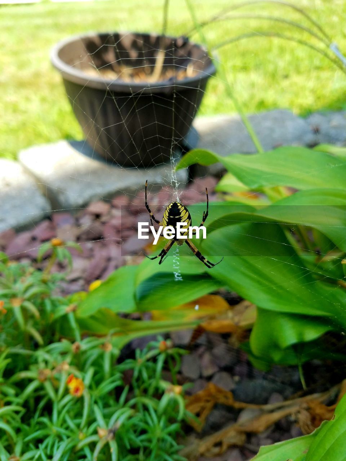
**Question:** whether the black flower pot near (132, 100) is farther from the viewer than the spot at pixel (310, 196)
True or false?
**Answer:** True

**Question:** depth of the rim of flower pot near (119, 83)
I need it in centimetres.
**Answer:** I'd say 104.0 cm.

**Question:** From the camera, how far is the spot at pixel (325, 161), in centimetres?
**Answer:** Its depth is about 83.2 cm.

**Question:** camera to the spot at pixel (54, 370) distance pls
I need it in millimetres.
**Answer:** Roughly 792 mm.

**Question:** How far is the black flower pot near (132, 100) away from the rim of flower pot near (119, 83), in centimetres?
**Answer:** About 4.4 cm, straight-line.

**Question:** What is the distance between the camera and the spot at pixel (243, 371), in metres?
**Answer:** Roughly 0.920 m.

